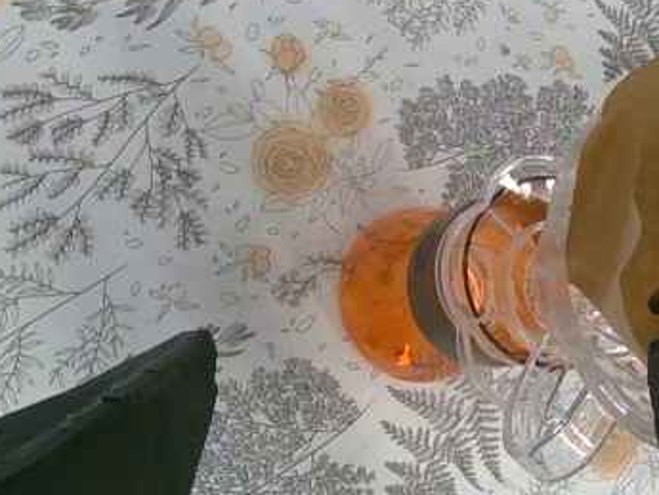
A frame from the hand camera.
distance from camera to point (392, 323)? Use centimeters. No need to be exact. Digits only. 36
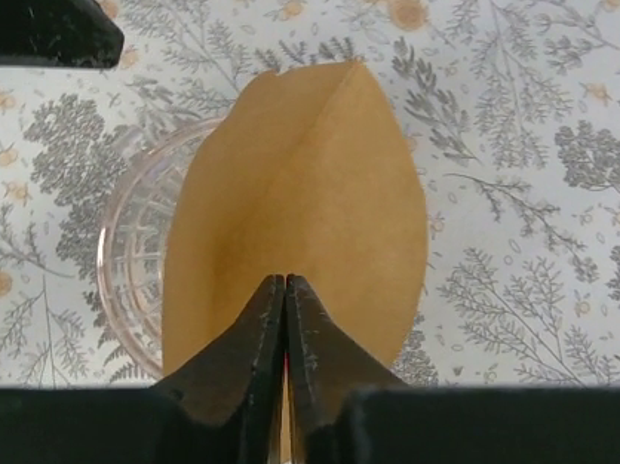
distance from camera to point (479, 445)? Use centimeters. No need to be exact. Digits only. 3
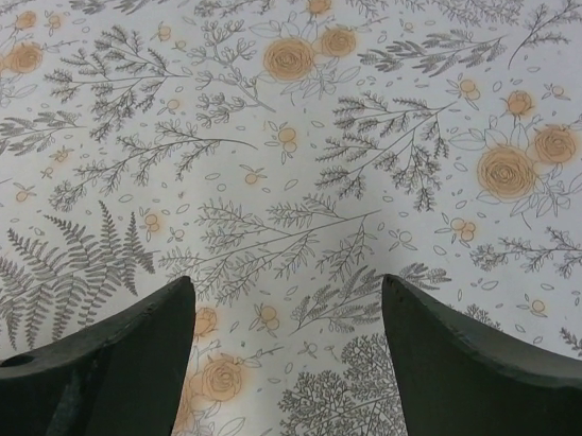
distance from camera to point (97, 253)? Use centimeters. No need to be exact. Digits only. 30
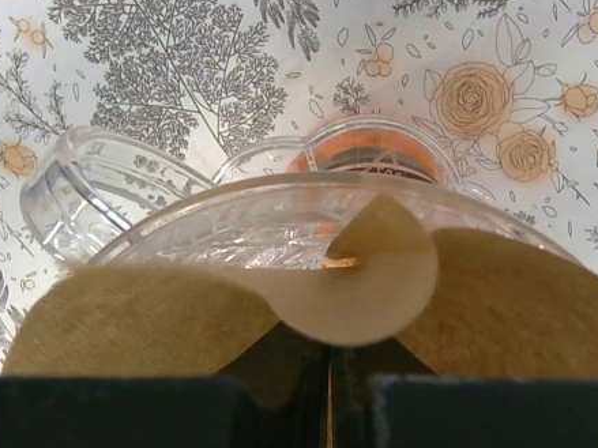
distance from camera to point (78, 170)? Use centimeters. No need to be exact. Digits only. 30
